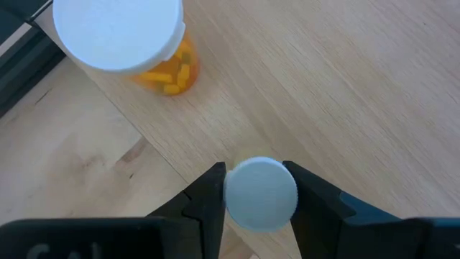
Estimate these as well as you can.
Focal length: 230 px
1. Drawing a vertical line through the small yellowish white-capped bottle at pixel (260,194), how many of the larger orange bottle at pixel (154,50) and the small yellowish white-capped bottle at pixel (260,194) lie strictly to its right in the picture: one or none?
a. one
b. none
b.
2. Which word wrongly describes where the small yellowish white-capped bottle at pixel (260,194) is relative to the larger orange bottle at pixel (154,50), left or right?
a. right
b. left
b.
